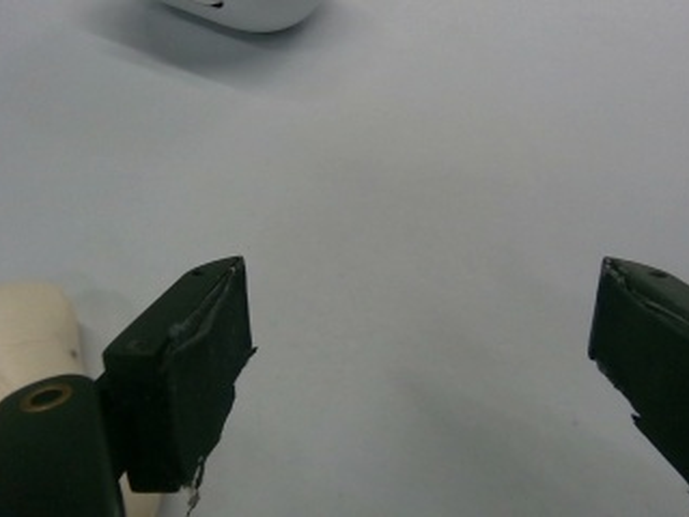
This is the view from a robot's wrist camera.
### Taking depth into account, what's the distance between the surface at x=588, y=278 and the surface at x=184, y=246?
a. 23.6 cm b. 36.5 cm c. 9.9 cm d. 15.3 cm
d. 15.3 cm

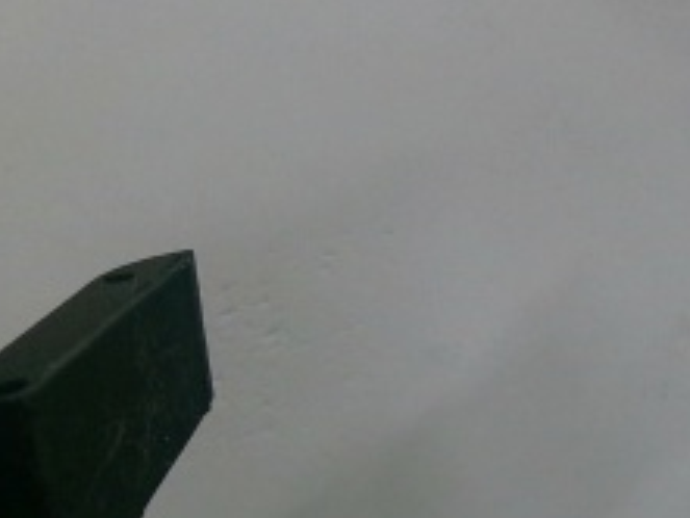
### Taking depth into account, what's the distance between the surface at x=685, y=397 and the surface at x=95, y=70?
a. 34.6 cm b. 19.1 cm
b. 19.1 cm

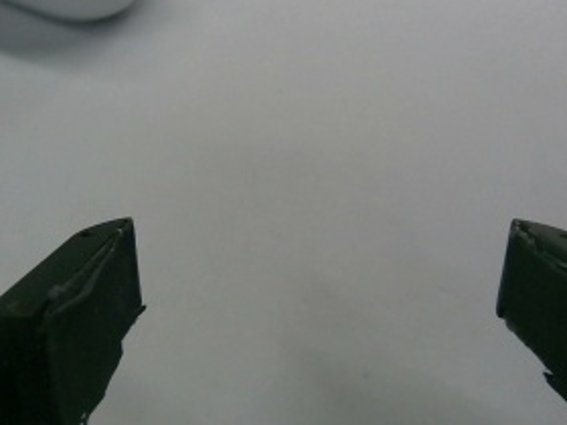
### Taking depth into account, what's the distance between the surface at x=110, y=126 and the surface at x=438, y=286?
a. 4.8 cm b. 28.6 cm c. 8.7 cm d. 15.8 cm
d. 15.8 cm

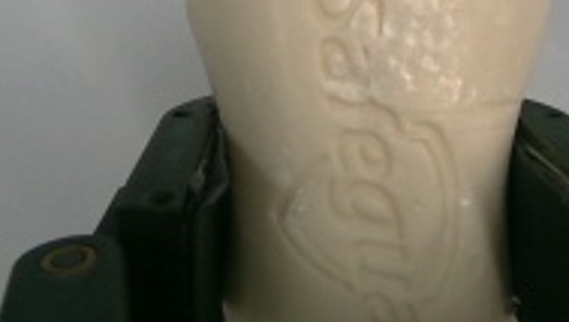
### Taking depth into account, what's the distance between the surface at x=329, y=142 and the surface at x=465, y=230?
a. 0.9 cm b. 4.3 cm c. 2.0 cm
c. 2.0 cm

